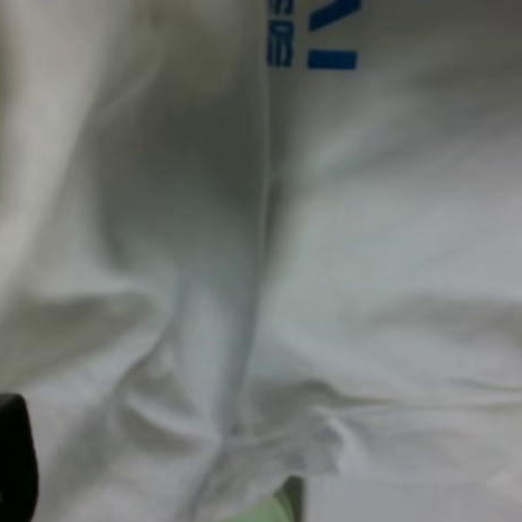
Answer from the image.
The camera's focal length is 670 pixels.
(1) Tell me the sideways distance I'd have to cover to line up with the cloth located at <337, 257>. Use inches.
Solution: 0.5 to the right
